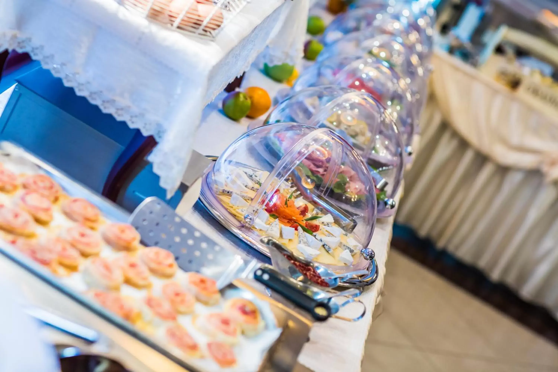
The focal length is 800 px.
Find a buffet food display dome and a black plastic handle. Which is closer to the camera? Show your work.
Buffet food display dome: pixel (296, 193), depth ~ 145.4 cm
Black plastic handle: pixel (292, 293), depth ~ 117.4 cm
Compare the depths: 117.4 < 145.4
Closer to the camera: black plastic handle
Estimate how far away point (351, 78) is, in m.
1.913
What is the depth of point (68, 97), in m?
1.293
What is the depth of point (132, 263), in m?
1.087
